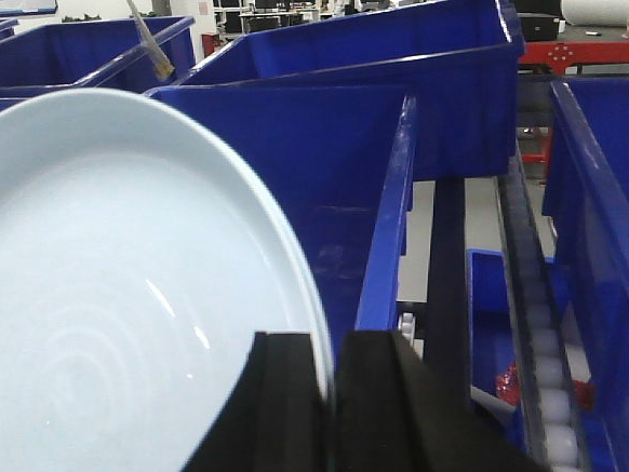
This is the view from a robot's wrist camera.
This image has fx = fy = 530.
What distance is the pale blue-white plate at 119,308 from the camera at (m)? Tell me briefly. Somewhere near 0.187 m.
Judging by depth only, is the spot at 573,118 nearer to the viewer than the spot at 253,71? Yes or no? yes
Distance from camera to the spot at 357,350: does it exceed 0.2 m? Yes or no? no
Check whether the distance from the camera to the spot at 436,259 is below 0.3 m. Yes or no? no
